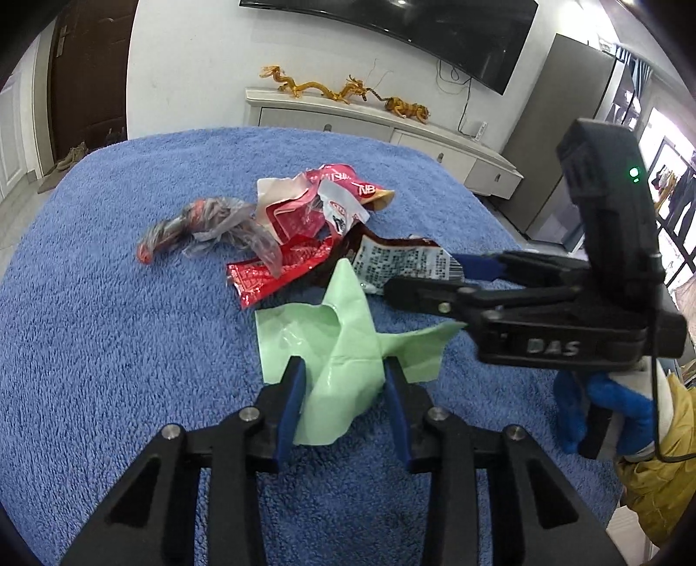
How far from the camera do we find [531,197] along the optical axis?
155.6cm

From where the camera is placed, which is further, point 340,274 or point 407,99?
point 407,99

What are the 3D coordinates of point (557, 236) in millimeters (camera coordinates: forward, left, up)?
(1802, -1894, 515)

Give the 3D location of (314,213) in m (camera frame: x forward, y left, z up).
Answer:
(0.170, 0.020, 0.053)

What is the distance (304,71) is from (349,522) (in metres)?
1.409

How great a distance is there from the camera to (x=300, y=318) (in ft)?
0.424

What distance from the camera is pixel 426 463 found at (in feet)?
0.205

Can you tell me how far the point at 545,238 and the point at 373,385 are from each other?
2376 mm

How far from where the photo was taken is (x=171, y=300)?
13.2cm

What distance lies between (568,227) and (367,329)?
106.80 inches

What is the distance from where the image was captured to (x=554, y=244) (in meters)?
1.920

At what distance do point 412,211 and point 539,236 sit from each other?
204.5cm

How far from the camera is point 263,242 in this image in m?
0.142

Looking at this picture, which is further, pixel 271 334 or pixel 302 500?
pixel 271 334

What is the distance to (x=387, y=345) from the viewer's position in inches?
4.63

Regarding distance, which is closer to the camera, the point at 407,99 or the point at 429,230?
the point at 429,230

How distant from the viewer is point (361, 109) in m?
0.981

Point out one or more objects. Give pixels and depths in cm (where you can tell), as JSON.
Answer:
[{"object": "green paper", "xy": [339, 340], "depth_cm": 11.1}, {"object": "blue fleece-covered table", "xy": [109, 348]}]
